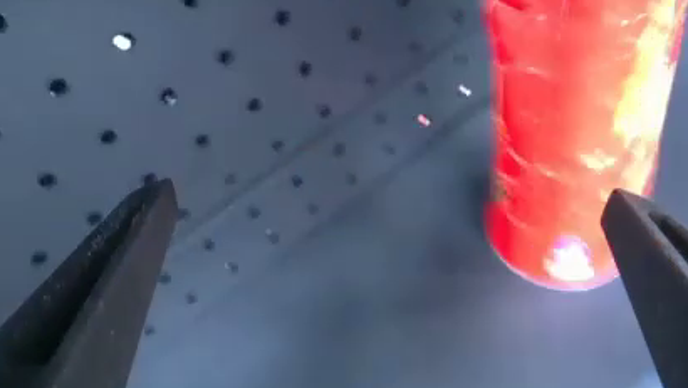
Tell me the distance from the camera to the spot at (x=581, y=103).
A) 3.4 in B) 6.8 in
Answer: B
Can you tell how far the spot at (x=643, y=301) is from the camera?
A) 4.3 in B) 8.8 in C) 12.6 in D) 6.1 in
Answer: A
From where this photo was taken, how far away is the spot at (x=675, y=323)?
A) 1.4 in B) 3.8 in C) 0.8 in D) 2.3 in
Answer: B
